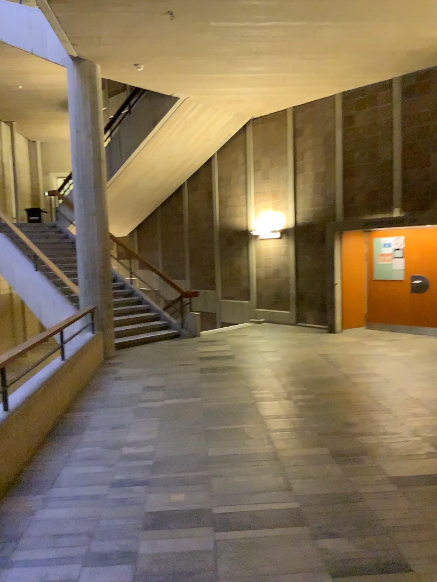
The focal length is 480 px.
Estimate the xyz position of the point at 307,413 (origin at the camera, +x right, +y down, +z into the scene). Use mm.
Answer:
(885, 1276, 4762)

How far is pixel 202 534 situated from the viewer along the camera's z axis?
2957 millimetres

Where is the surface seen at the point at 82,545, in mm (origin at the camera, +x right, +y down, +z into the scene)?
(-812, 1564, 2889)

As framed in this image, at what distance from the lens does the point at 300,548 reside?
281 cm

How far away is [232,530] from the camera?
9.80ft

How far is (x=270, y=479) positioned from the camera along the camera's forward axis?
11.8ft

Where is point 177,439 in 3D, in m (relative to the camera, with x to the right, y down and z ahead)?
(-0.37, 1.41, 4.41)

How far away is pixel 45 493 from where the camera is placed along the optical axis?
3.49 m

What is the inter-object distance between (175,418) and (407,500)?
237 centimetres

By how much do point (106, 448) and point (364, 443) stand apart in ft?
7.32

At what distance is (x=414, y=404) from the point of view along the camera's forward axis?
185 inches

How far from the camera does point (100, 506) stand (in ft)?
10.8

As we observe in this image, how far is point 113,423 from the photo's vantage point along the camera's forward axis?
4809mm

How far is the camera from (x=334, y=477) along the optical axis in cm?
359
